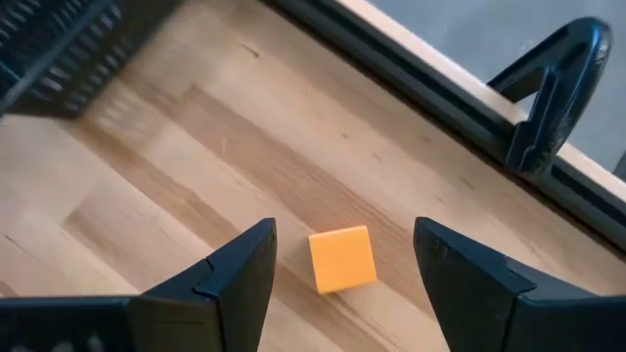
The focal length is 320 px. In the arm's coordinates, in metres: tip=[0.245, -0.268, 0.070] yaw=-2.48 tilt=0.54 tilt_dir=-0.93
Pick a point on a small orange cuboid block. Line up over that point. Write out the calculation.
Small orange cuboid block: pixel (342, 255)
Where the gripper would land: (339, 232)
Error right in the image ≈ 0.001 m
Error up in the image ≈ -0.011 m
Image right, in the arm's axes = (cos(yaw), sin(yaw)) = (cos(-2.48), sin(-2.48)) = (-0.789, -0.614)
Image up, in the arm's axes = (-sin(yaw), cos(yaw)) = (0.614, -0.789)
Move = error right × image right + error up × image up = 0.001 × (-0.789, -0.614) + (-0.011) × (0.614, -0.789) = (-0.008, 0.008) m
Goal = tip + move = (0.245, -0.268) + (-0.008, 0.008) = (0.237, -0.260) m
Distance to move = √((-0.008)² + 0.008²) = 0.011 m
Lined up before the move (within 0.02 m)? 0.011 < 0.02, so yes
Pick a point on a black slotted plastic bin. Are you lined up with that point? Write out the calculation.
Black slotted plastic bin: pixel (70, 39)
Where the gripper would land: (339, 232)
Error right in the image ≈ -0.133 m
Error up in the image ≈ 0.092 m
Image right, in the arm's axes = (cos(yaw), sin(yaw)) = (cos(-2.48), sin(-2.48)) = (-0.789, -0.614)
Image up, in the arm's axes = (-sin(yaw), cos(yaw)) = (0.614, -0.789)
Move = error right × image right + error up × image up = -0.133 × (-0.789, -0.614) + 0.092 × (0.614, -0.789) = (0.161, 0.009) m
Goal = tip + move = (0.245, -0.268) + (0.161, 0.009) = (0.406, -0.259) m
Distance to move = √(0.161² + 0.009²) = 0.161 m
Lined up (within 0.02 m)? 0.161 ≥ 0.02, so no
